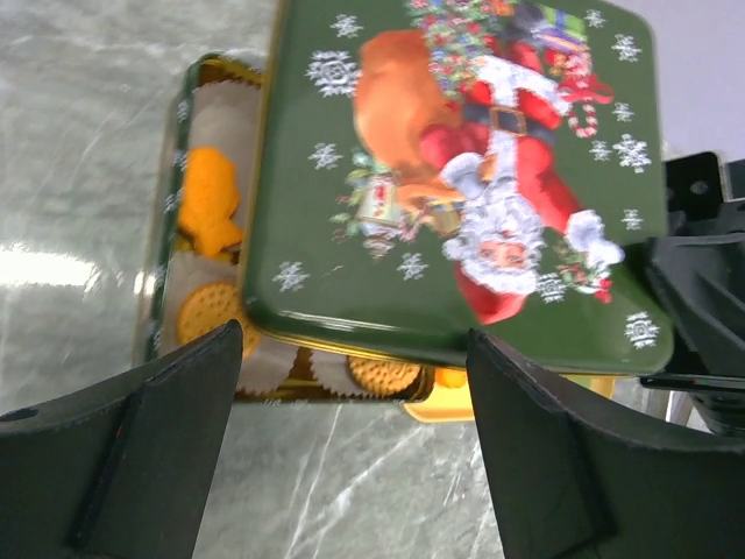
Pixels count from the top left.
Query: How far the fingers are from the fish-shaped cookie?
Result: around 0.136 meters
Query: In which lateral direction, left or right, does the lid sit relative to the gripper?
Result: right
